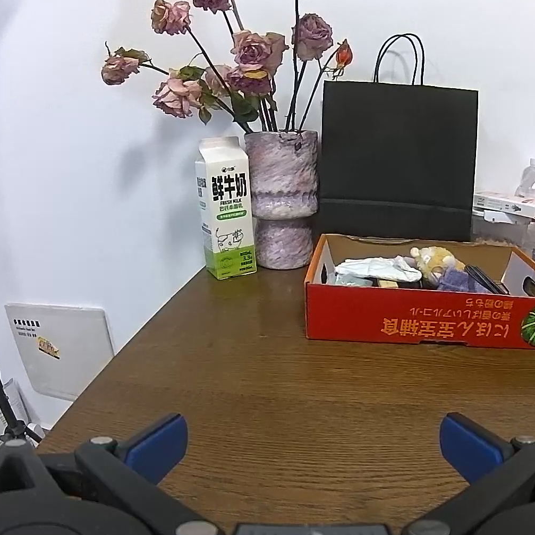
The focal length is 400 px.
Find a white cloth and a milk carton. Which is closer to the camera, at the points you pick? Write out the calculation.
White cloth: pixel (373, 268), depth ≈ 50.5 cm
Milk carton: pixel (223, 173), depth ≈ 58.1 cm
Compare the depths: 50.5 < 58.1
Closer: white cloth
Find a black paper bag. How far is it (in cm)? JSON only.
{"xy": [397, 167], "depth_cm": 59.2}
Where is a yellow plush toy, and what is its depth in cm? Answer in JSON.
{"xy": [432, 260], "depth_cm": 50.8}
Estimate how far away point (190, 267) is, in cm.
83.4
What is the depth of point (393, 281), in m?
0.49
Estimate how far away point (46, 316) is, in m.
0.94
